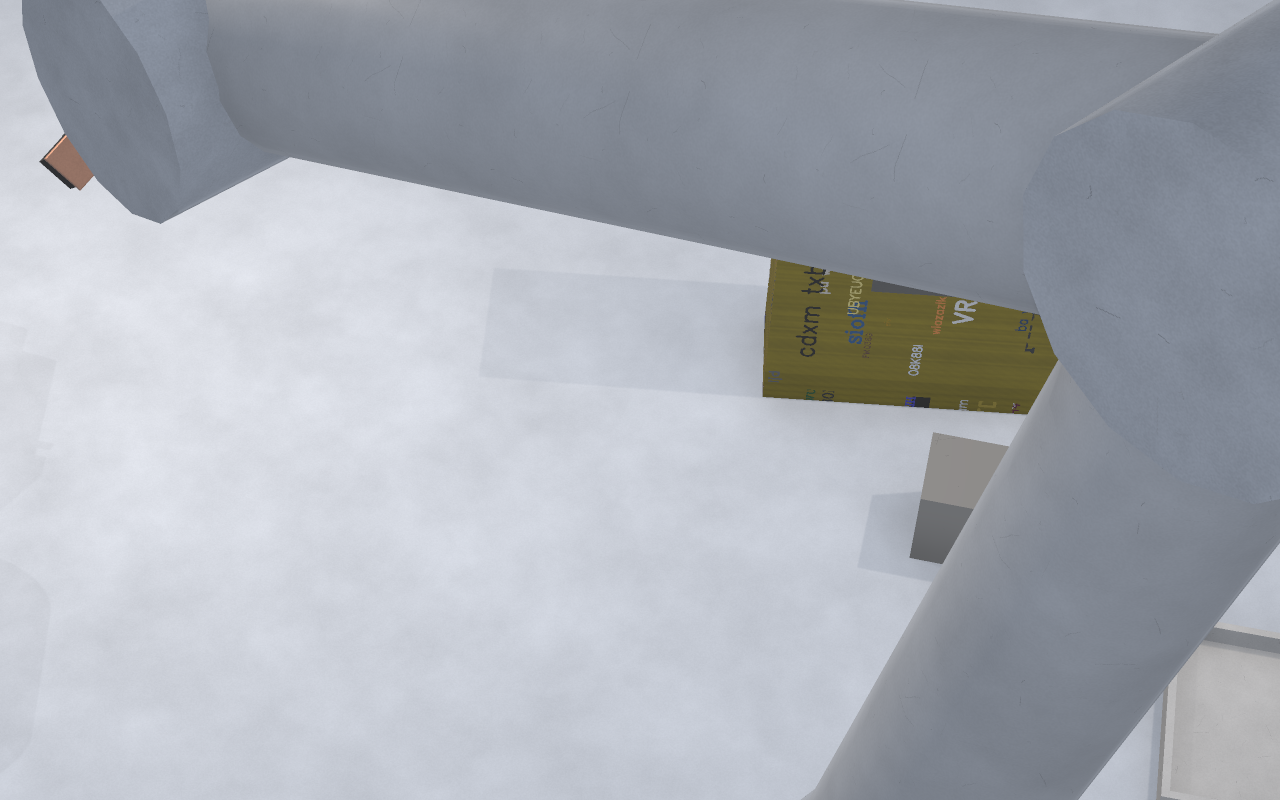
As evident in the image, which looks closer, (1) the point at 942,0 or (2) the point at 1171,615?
(2) the point at 1171,615

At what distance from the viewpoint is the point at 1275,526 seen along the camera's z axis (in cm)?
67.6

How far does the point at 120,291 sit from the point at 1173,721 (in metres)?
0.637

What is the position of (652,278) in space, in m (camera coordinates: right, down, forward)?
(0.007, -0.071, 1.432)

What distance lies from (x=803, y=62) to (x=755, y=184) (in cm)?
3.8

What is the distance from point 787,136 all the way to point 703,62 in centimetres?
4.3

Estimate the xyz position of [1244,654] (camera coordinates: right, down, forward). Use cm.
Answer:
(31.1, 13.1, 125.6)

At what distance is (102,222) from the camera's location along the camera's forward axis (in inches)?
56.95

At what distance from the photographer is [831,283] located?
130.2cm

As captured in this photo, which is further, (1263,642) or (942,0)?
(942,0)

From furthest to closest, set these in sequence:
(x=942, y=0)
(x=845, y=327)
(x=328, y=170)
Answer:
(x=942, y=0), (x=328, y=170), (x=845, y=327)

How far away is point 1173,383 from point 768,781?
624 millimetres

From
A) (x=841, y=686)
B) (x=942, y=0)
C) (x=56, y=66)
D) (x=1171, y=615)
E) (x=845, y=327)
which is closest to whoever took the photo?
(x=1171, y=615)

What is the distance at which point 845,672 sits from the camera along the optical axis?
124.2 cm

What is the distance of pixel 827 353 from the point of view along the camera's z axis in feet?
4.401

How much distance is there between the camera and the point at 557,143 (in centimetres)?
76.0

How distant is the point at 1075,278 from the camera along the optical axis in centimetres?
61.4

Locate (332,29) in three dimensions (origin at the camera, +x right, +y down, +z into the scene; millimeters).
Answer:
(-105, -126, 833)

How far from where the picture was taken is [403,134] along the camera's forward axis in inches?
32.10

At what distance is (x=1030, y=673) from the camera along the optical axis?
2.465 feet

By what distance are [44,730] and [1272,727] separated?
2.001 ft

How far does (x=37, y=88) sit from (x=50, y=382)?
25.6 centimetres

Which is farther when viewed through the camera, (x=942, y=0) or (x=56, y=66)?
(x=942, y=0)
